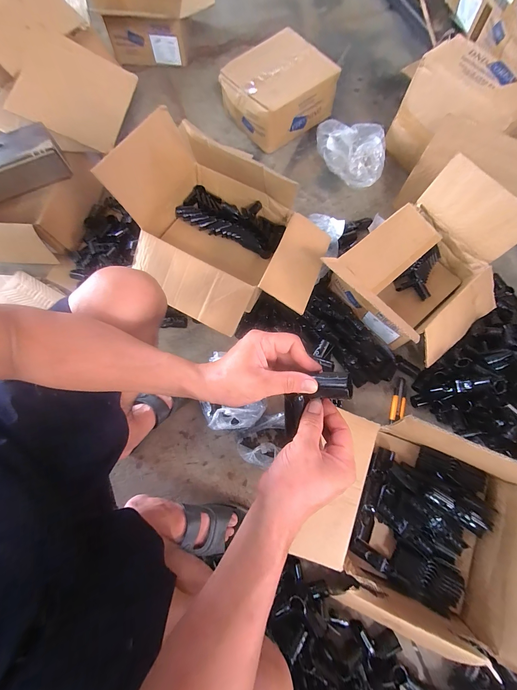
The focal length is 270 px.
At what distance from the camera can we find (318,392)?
0.31 m

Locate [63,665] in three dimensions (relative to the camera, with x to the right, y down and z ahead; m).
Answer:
(-0.223, 0.366, 0.308)

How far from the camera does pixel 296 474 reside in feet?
0.85

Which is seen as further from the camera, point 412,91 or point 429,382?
point 412,91

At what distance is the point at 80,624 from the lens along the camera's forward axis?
0.33 metres

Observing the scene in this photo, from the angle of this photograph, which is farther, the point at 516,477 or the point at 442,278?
the point at 442,278

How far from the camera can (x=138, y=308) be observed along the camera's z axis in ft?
1.27

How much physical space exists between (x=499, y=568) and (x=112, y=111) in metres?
1.63

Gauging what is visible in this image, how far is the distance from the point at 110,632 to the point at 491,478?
2.517 feet

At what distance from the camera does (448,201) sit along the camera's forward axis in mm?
761

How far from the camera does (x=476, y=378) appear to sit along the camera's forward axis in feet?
2.22

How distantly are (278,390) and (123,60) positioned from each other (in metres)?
1.61

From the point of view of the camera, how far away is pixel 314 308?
0.76m

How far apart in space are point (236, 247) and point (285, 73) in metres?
0.69

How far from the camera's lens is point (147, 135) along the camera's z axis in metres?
0.61

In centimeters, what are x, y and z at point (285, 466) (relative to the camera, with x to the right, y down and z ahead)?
(2.7, 12.0, 26.7)

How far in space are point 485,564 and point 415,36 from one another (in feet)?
6.20

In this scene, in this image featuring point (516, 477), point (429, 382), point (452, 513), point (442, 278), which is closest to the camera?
point (516, 477)

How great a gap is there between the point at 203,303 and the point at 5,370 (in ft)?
1.34

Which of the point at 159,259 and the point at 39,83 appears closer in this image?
the point at 159,259

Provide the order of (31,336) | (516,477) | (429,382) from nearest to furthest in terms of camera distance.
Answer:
(31,336), (516,477), (429,382)

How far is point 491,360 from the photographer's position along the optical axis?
0.71 metres

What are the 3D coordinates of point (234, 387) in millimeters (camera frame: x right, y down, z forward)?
(-27, 47, 301)
